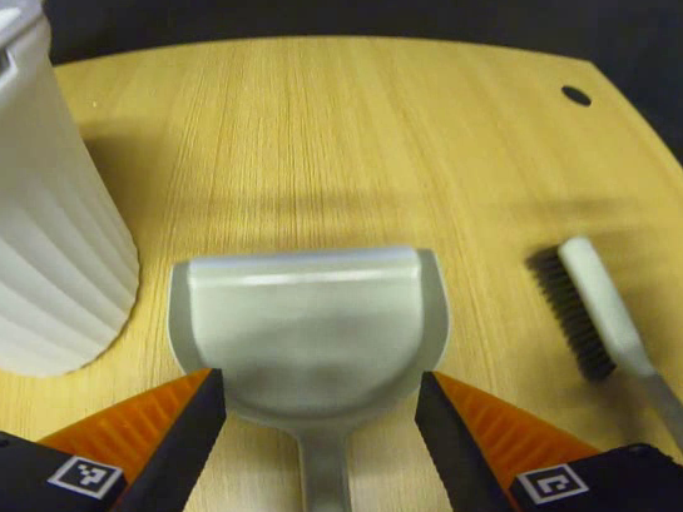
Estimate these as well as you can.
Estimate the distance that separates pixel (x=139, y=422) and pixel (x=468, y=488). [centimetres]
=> 9.3 cm
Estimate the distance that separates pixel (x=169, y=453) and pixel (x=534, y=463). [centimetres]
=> 9.3 cm
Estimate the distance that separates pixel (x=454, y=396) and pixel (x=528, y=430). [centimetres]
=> 3.1 cm
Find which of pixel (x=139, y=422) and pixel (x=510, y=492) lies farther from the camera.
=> Pixel (x=139, y=422)
